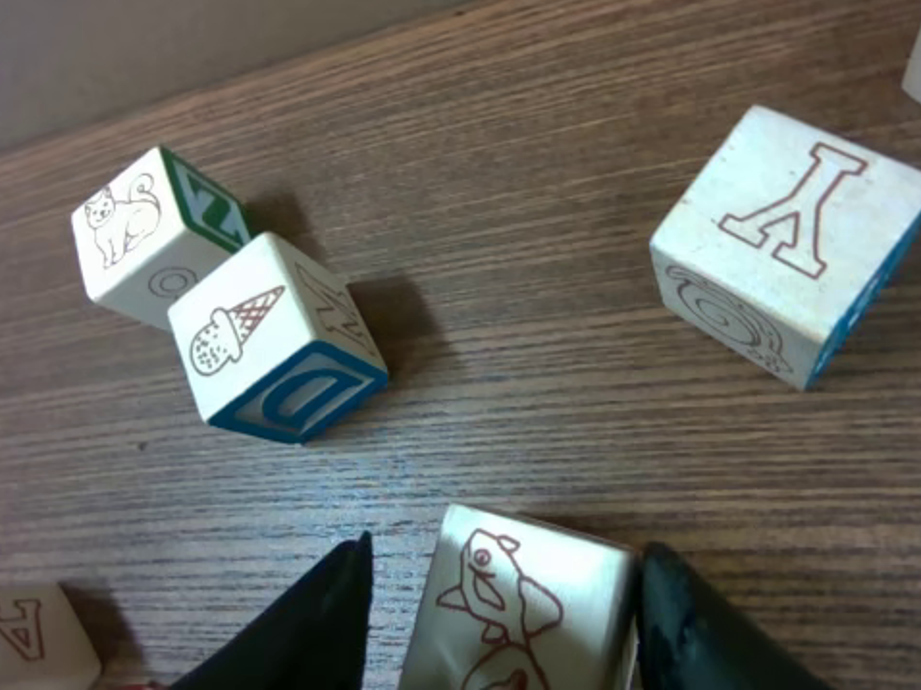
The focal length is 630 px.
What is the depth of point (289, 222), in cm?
16.8
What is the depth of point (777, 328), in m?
0.091
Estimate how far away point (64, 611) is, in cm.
15.0
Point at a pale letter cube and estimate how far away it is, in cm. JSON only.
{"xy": [783, 238], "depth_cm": 9.0}
